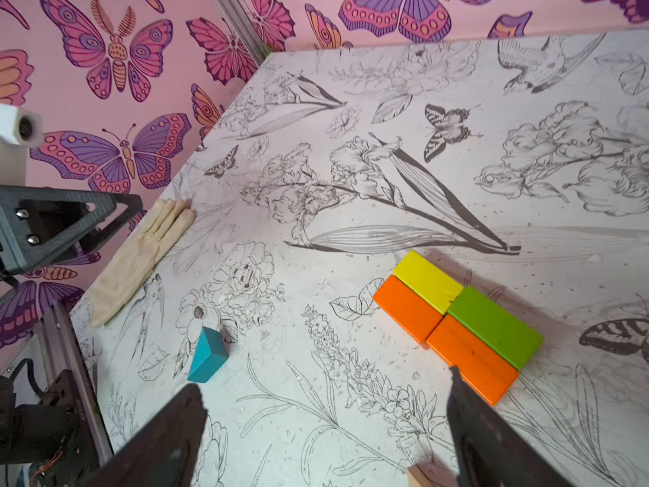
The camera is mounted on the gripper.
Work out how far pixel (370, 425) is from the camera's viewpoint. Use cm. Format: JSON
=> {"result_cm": 27}
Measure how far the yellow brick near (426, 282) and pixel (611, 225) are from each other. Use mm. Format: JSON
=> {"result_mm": 160}
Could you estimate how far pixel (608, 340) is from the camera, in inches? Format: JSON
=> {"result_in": 9}
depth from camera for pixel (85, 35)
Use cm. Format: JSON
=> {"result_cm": 53}
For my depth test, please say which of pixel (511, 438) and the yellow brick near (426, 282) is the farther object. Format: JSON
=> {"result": "yellow brick near (426, 282)"}
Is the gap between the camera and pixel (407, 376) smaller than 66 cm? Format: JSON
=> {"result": true}
